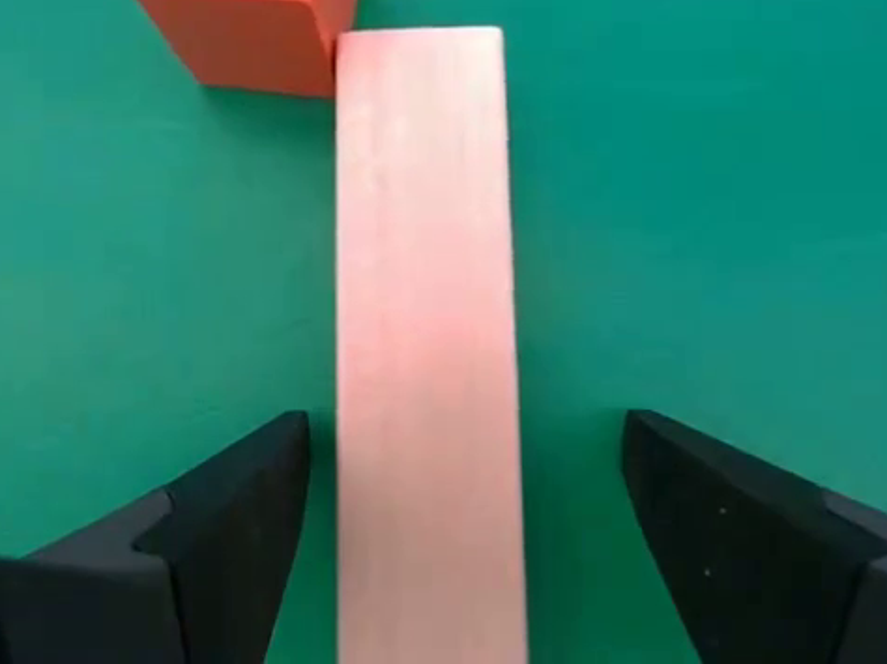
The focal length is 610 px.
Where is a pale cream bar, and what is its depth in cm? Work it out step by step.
Location: (425, 311)
Endpoints: (337, 346), (514, 344)
Size in pixels = sqrt((514 - 337)**2 + (346 - 344)**2) = 177 px
Real size ~ 2.8 cm
Distance from the camera = focal length * real size / size in pixels = 610 * 2.8 / 177 = 9.6 cm
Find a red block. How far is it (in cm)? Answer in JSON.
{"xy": [253, 34], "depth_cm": 10.0}
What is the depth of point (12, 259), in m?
0.117
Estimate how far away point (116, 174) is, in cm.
11.7
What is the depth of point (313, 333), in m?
0.111
